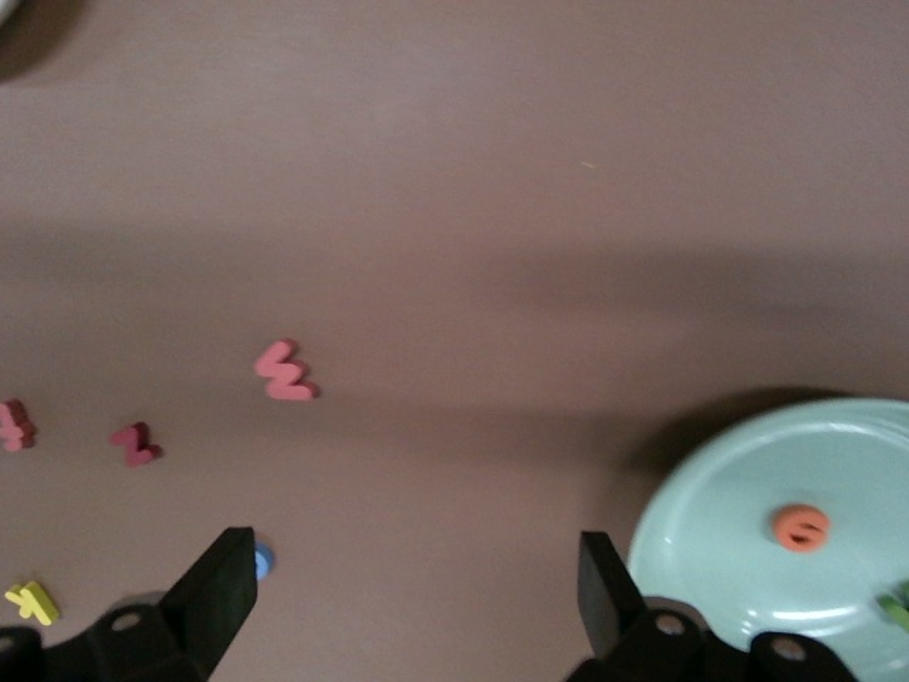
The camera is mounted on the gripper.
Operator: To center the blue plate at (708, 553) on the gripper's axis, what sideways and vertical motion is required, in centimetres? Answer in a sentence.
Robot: Jog 15.1 centimetres to the right and 7.2 centimetres down.
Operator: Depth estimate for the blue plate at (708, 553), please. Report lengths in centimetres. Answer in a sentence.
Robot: The blue plate at (708, 553) sits about 30.3 centimetres away.
